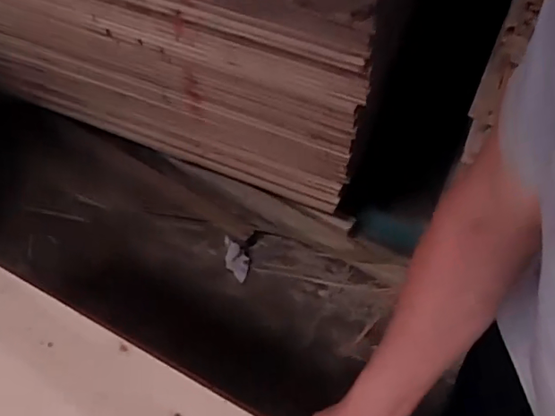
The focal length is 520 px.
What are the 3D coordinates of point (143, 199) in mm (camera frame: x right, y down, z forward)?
(-456, -27, 1798)

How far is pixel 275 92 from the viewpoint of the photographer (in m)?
1.315

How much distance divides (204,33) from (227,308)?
780 mm

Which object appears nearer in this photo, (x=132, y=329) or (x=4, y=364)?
(x=4, y=364)

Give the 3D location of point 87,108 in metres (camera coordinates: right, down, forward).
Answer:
(-0.646, -0.337, 1.803)

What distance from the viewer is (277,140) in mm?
1474

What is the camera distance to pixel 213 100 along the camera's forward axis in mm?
1484

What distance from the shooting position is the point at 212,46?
4.261ft

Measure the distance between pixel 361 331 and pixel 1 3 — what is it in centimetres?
140.6

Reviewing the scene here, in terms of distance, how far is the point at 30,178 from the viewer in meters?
1.835

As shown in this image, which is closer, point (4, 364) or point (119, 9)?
point (4, 364)

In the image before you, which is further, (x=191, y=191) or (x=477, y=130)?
(x=191, y=191)

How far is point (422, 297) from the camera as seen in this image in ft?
1.584

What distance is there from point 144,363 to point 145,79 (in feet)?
3.371

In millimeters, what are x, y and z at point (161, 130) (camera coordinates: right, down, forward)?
(-374, -251, 1710)

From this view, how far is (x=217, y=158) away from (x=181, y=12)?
50.3 cm

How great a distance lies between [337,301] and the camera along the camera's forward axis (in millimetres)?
1567

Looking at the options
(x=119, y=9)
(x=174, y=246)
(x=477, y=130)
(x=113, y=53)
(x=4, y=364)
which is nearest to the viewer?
(x=4, y=364)

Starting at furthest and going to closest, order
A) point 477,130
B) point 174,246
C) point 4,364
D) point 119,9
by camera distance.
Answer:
point 174,246 > point 119,9 > point 477,130 > point 4,364

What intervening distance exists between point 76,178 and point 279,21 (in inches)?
41.28

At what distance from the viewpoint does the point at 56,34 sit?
5.163 ft

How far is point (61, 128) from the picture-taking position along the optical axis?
74.06 inches

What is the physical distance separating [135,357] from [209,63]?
84.4cm
